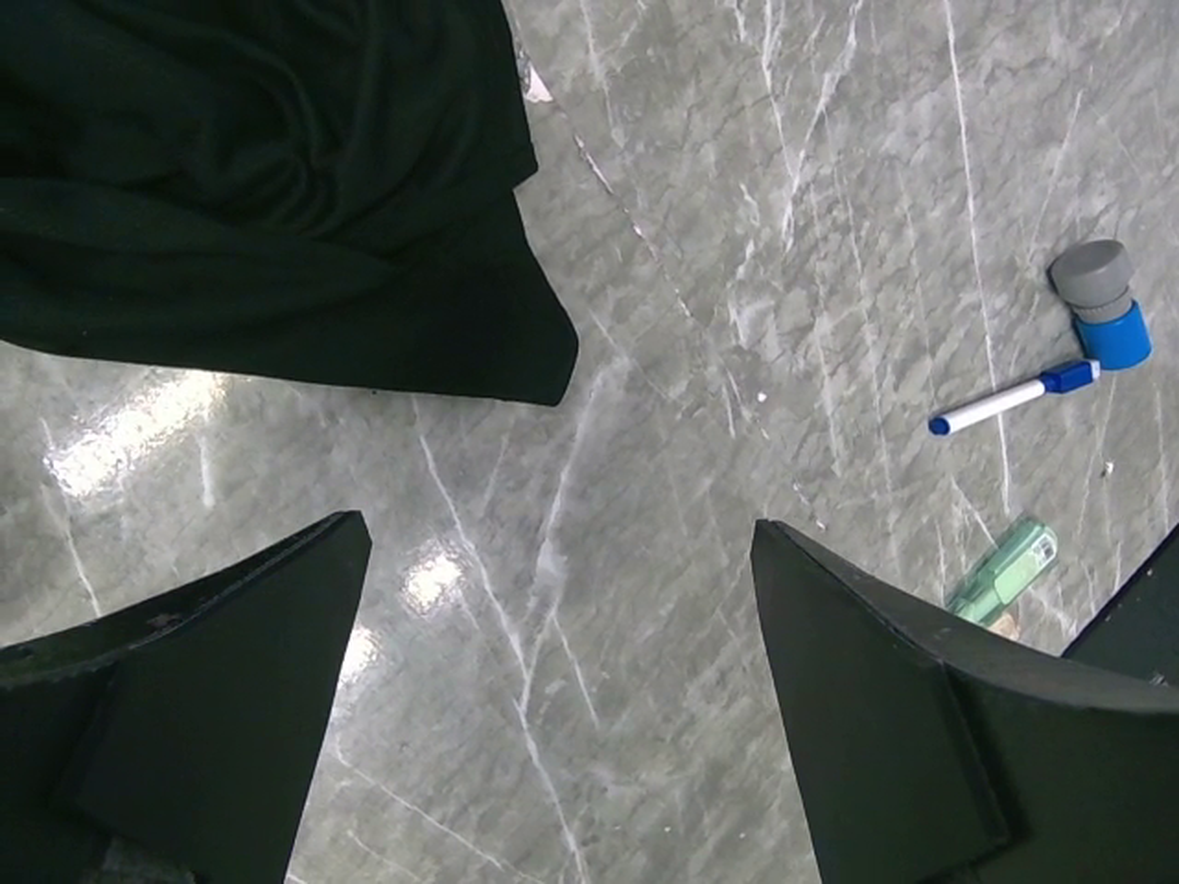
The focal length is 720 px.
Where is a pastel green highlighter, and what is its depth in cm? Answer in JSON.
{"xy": [1025, 553], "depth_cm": 38.3}
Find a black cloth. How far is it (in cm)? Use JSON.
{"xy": [251, 185], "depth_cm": 21.9}
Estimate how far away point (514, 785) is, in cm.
31.0
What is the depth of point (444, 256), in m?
0.263
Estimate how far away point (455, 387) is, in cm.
27.2
